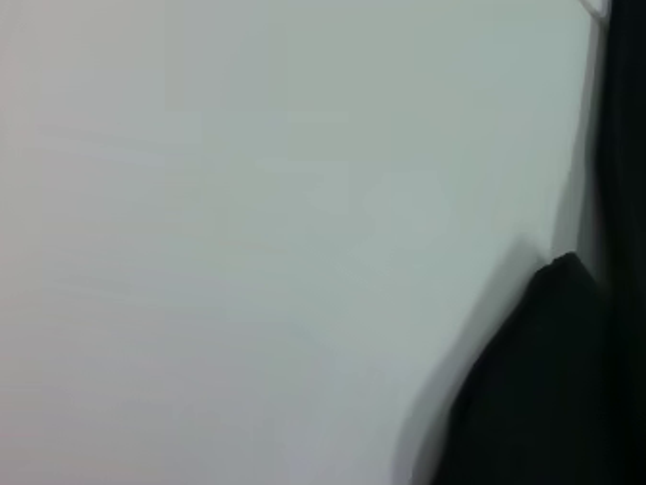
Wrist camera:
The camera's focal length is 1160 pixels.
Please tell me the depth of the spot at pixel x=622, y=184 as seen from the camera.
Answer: Roughly 32.3 cm from the viewpoint.
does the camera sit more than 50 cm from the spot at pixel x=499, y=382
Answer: no
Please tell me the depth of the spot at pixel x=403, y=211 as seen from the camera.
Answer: Estimated at 25.5 cm.
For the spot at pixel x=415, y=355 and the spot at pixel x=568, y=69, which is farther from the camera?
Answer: That would be the spot at pixel x=568, y=69.
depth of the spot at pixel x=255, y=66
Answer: Maybe 23.7 cm.
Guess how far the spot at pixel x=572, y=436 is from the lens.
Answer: Looks like 26.8 cm.
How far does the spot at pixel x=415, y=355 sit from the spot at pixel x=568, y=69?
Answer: Roughly 12.9 cm.
